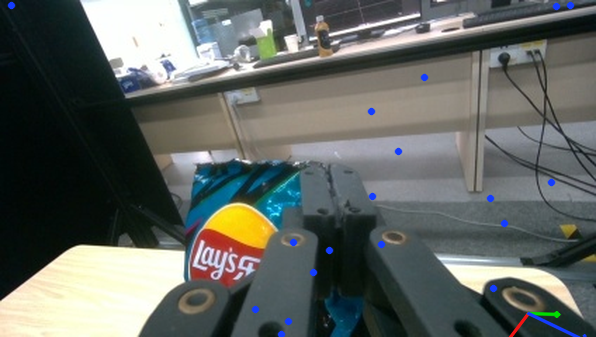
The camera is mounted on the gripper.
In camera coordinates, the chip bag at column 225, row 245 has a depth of 127 millimetres.
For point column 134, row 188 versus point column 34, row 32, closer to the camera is point column 34, row 32.
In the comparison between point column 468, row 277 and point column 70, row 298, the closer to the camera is point column 468, row 277.
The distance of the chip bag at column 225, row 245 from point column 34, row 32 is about 1471 millimetres.
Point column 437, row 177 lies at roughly 1638 millimetres from the camera.
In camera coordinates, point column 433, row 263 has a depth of 62 millimetres.
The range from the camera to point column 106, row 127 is 1283 millimetres.
